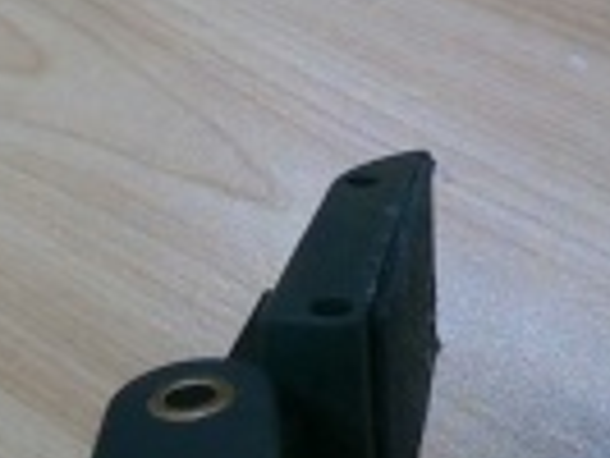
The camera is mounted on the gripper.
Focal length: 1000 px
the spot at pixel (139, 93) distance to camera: 16.6 centimeters
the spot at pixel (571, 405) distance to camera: 12.4 centimeters
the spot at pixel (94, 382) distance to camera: 13.8 centimeters
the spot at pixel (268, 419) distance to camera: 7.0 centimeters
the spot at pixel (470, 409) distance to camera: 12.6 centimeters
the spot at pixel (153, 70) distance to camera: 16.9 centimeters
